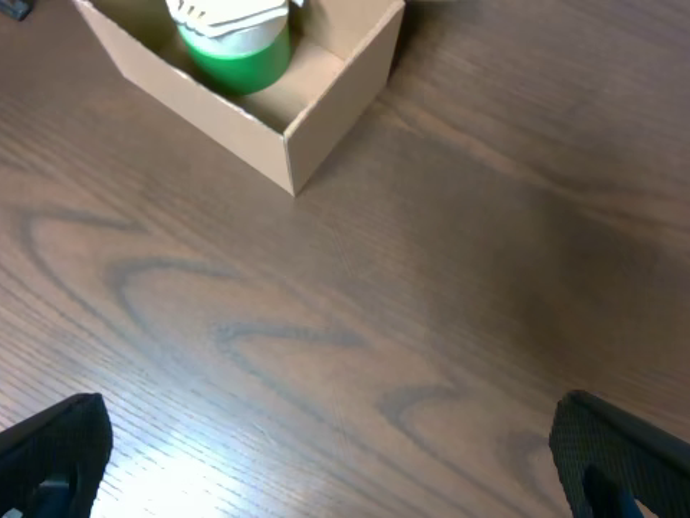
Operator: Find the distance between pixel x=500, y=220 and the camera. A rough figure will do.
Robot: roughly 39 cm
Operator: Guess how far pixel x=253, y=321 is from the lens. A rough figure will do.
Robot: roughly 36 cm
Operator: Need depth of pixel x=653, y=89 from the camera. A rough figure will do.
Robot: roughly 43 cm
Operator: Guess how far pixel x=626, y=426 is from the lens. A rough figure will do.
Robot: roughly 8 cm
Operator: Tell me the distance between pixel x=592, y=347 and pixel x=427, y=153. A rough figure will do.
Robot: roughly 20 cm
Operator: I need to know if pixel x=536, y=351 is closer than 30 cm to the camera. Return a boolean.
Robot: false
